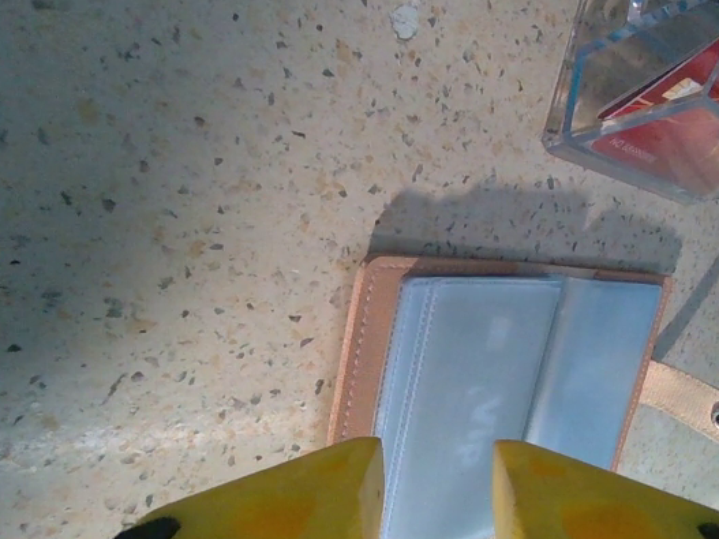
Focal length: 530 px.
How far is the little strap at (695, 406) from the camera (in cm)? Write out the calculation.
Real size ≈ 2.2 cm
Opposite edges: (686, 425), (707, 383)
Size in the image = sqrt((707 - 686)^2 + (425 - 383)^2) = 47 px
Depth = focal length * real size / size in the image = 530 * 2.2 / 47 = 24.8 cm
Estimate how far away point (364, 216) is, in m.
0.14
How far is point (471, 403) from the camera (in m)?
0.16
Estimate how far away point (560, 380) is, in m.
0.19
